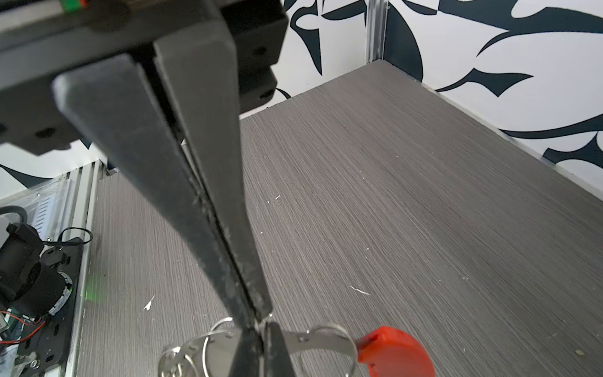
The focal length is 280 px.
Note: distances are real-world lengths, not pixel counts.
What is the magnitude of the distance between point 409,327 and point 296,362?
5.24 inches

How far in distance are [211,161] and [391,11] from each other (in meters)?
0.733

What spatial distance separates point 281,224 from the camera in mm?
443

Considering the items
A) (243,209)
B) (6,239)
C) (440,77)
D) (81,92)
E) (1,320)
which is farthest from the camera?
(440,77)

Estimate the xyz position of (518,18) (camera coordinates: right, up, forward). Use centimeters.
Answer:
(31.6, 23.7, 45.1)

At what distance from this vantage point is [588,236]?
1.273 ft

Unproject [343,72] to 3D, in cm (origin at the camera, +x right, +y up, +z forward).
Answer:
(10.5, 29.2, 76.0)

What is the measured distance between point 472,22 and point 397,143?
22.8cm

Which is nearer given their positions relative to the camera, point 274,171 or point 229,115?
point 229,115

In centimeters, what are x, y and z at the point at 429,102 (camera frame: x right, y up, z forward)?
(24.5, 15.9, 57.9)

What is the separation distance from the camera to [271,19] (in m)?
0.095

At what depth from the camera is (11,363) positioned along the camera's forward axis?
13.54 inches

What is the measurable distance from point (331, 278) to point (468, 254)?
0.173 metres

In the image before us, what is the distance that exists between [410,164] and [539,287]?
0.212m

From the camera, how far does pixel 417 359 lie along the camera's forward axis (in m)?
0.118

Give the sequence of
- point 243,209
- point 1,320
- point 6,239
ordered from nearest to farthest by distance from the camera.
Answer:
point 243,209
point 6,239
point 1,320

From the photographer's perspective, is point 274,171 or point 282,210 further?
point 274,171

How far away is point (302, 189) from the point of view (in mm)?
480

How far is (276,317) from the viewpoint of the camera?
359 millimetres

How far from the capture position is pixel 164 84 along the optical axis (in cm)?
6.6

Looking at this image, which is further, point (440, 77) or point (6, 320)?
point (440, 77)

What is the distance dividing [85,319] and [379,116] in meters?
0.594

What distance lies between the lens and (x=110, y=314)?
38.0 centimetres
